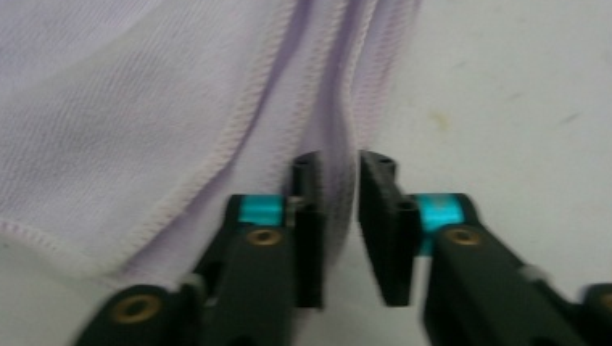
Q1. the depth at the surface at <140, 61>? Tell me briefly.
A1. Measured from the camera, the surface at <140, 61> is 10.2 centimetres away.

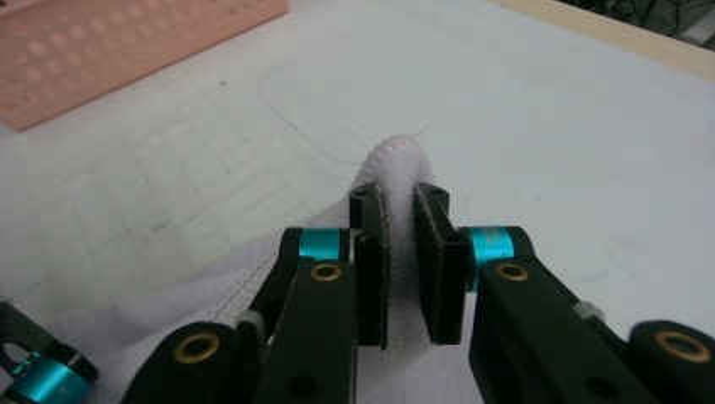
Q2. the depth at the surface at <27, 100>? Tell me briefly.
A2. Measured from the camera, the surface at <27, 100> is 29.4 centimetres away.

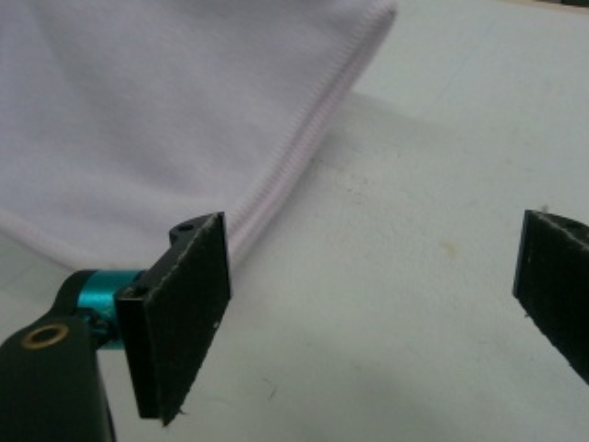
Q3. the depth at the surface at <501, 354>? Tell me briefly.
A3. Measured from the camera, the surface at <501, 354> is 14.2 centimetres away.

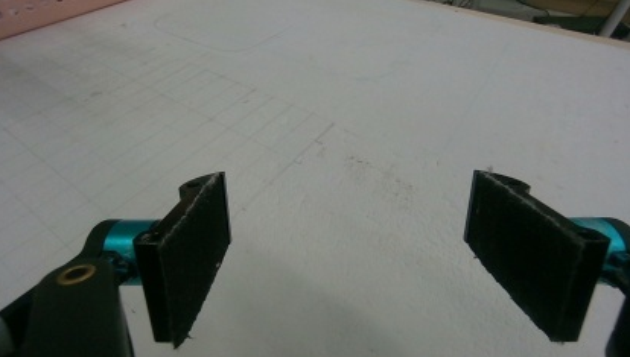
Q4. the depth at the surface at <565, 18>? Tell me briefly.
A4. Measured from the camera, the surface at <565, 18> is 182.2 centimetres away.

